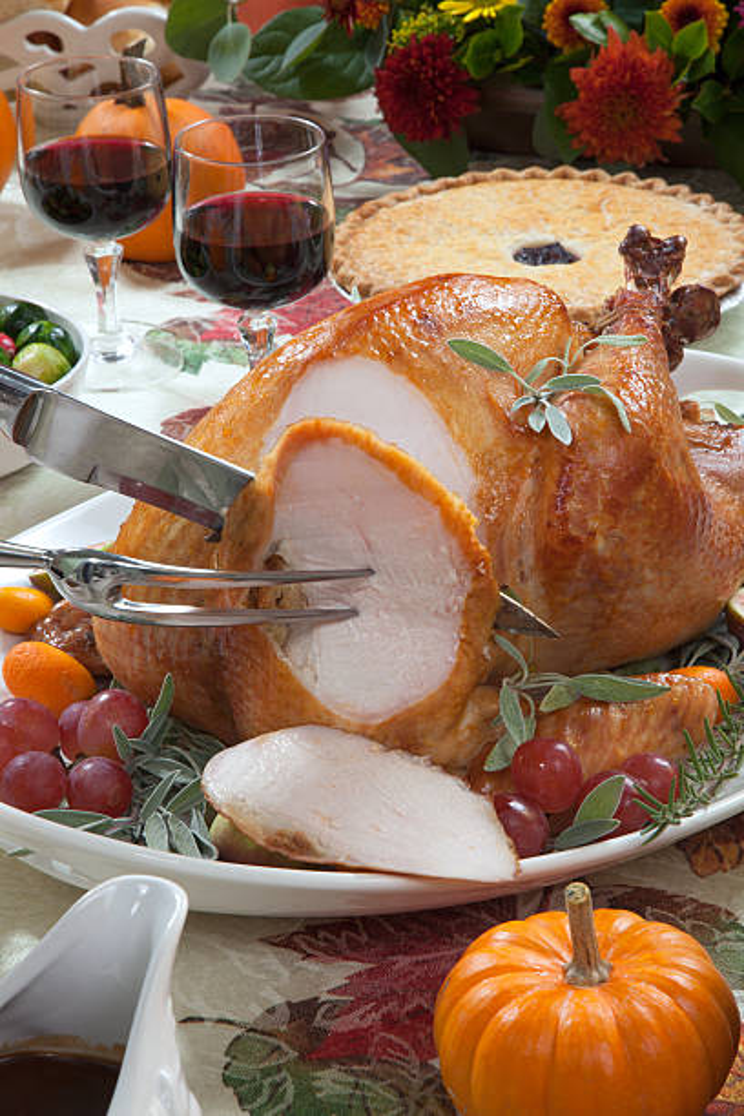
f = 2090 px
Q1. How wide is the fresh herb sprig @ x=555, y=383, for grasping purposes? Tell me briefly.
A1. Maybe 4.1 cm.

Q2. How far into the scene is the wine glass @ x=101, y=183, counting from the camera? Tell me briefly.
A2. It's about 121.5 cm away.

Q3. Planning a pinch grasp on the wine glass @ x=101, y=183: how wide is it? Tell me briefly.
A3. Roughly 8.5 cm.

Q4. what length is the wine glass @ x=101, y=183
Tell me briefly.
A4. 19.8 cm.

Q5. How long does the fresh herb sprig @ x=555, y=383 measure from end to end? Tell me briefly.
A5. Around 7.6 cm, longest side.

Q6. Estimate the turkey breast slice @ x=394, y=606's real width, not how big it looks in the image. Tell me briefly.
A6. Roughly 11.2 cm.

